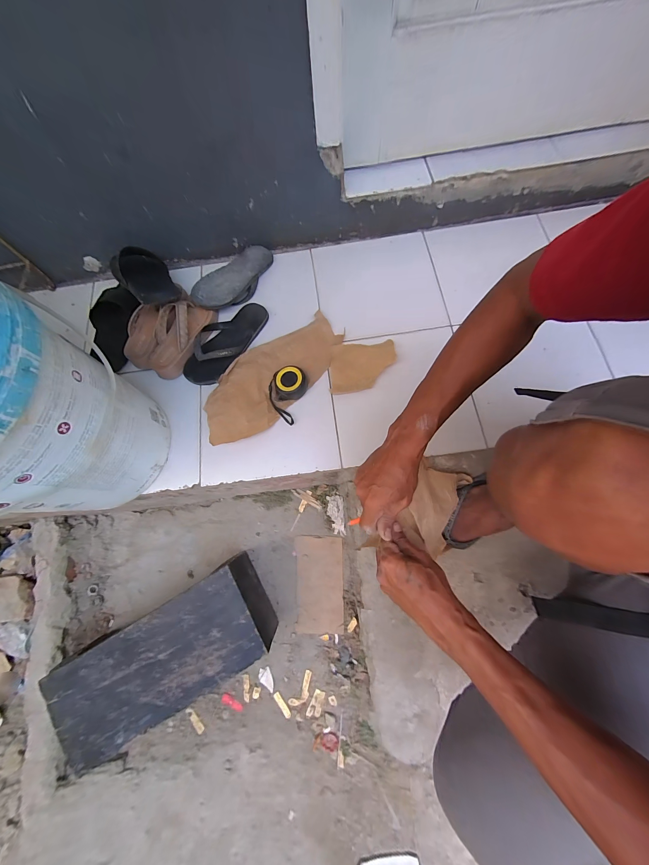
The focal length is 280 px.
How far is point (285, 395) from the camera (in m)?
0.607
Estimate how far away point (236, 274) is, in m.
0.685
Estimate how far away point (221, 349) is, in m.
0.647
